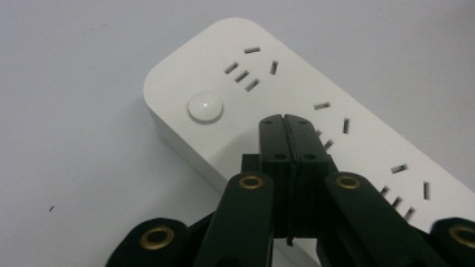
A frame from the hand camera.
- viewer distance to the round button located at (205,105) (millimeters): 118
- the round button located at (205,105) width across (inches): 0.5
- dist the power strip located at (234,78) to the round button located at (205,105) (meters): 0.019
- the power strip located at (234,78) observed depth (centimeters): 12.7
